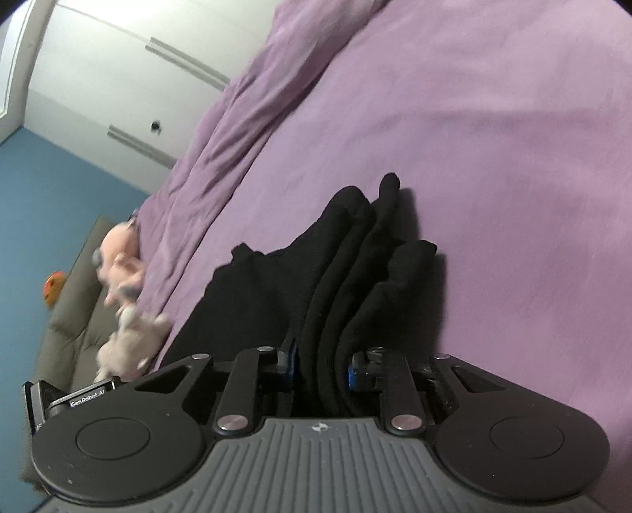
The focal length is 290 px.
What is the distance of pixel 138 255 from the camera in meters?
1.119

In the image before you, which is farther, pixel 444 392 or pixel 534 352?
pixel 534 352

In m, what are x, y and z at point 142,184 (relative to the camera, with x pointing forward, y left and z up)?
(2.129, 1.513, 0.713)

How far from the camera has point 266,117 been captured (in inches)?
24.33

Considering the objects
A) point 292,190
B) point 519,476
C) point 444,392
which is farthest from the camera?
point 292,190

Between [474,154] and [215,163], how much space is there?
684mm

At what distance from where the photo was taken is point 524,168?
0.131m

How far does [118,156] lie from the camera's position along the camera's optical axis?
1.874 meters

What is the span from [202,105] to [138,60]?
620mm

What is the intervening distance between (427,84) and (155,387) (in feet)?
0.977

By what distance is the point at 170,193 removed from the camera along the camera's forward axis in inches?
40.15

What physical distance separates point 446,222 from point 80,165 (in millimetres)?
2777

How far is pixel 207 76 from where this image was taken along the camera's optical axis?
5.090 ft

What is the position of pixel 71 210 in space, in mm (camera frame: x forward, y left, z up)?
(1611, 1876, 429)

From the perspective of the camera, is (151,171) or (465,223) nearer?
(465,223)

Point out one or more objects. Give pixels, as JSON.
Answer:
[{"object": "grey sofa", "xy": [67, 328]}]

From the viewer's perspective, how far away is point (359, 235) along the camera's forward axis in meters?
0.148

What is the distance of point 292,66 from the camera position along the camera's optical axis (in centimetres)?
54.3
